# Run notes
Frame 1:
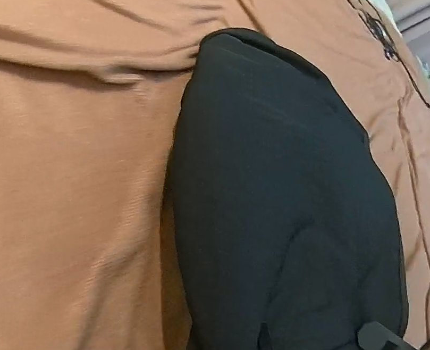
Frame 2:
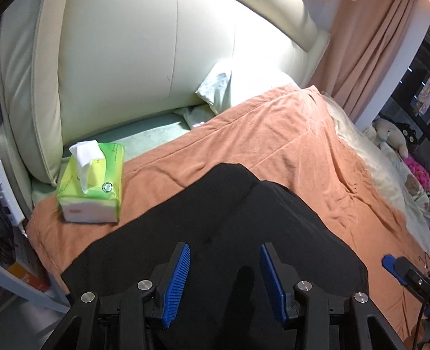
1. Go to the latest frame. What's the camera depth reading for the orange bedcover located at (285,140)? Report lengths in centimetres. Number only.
50.0
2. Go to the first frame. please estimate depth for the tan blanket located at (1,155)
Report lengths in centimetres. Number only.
12.8
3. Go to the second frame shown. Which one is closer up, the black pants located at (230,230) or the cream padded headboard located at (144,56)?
black pants
